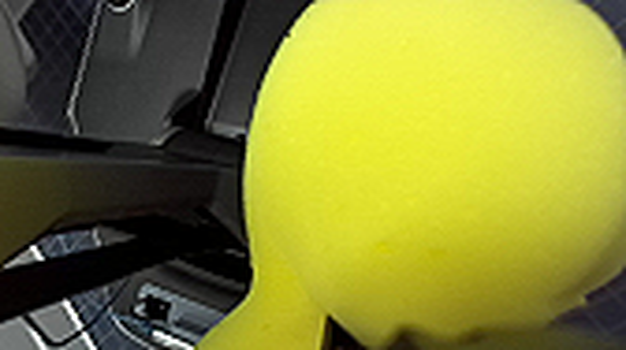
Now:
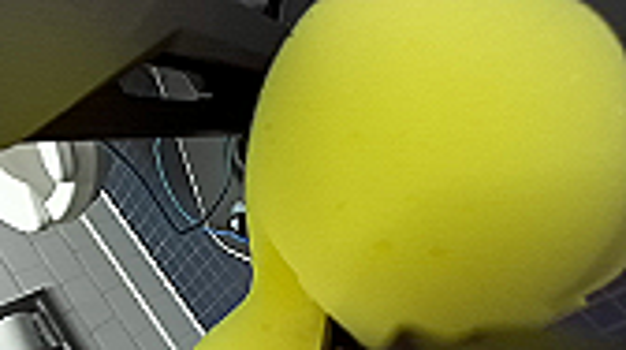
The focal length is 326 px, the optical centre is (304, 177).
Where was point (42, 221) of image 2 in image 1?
out of view
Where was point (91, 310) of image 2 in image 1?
out of view
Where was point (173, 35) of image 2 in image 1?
[69, 216]
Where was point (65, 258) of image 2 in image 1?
out of view
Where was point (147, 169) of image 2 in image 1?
hidden
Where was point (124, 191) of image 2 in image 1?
hidden
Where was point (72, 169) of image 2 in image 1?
out of view
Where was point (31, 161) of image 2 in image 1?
out of view
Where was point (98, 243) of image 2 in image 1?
out of view
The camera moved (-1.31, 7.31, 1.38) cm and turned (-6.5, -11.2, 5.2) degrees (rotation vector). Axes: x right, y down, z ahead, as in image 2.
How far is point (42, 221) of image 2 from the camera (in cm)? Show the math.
Match in image 1: out of view, so can't triangulate
Estimated depth ≈ 56.2 cm
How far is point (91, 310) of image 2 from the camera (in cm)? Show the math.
Match in image 1: out of view, so can't triangulate
Estimated depth ≈ 87.1 cm
